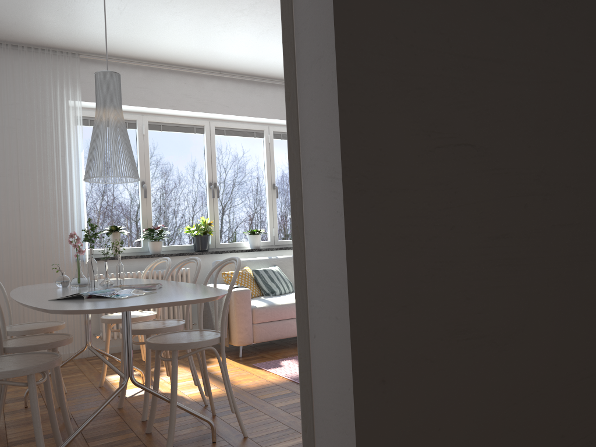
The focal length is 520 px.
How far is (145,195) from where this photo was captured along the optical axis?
5385mm

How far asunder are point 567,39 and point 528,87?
17 cm

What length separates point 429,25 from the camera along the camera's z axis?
787mm

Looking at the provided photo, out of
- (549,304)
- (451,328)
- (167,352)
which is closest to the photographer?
(451,328)

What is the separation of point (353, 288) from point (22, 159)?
4.73 metres

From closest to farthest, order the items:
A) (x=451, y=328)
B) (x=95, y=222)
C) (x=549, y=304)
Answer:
1. (x=451, y=328)
2. (x=549, y=304)
3. (x=95, y=222)

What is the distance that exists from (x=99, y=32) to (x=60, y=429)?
10.9 ft

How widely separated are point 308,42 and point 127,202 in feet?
16.4

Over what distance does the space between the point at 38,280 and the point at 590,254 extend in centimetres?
468

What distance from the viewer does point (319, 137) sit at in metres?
0.73

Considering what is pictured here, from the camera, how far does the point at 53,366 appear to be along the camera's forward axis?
227 cm

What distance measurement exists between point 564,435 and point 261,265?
4.65 meters

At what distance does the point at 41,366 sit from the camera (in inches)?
86.7

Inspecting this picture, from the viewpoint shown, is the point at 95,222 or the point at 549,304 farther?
the point at 95,222

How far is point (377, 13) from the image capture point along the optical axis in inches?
28.9

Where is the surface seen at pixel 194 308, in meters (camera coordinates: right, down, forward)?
(-1.10, 0.81, 5.47)

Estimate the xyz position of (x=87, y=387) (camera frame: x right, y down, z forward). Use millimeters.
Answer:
(-1547, 1135, 3783)

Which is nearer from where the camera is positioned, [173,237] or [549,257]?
[549,257]

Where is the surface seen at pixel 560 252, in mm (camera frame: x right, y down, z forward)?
(475, 37, 936)

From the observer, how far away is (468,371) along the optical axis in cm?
80

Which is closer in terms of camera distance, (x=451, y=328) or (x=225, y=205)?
(x=451, y=328)

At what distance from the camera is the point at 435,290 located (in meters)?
0.77

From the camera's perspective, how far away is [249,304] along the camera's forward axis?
4554mm
